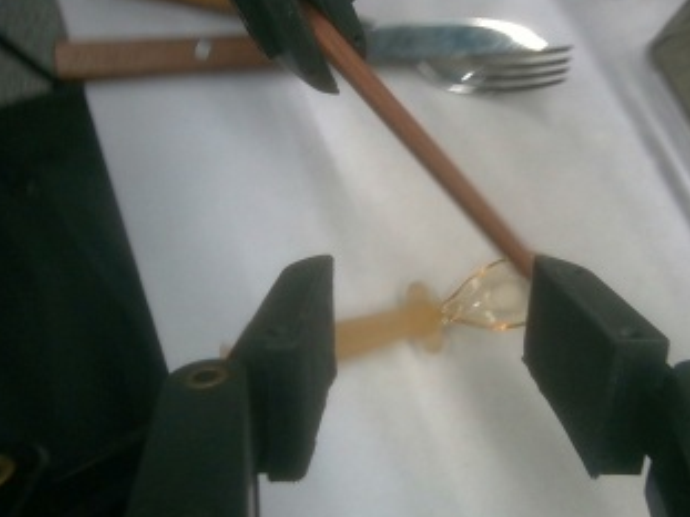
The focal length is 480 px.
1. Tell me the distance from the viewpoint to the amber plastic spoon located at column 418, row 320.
181 mm.
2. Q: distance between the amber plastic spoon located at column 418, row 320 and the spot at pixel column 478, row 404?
40 mm.
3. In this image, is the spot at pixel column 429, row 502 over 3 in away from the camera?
Yep.
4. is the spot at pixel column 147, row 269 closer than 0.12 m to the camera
Nope.
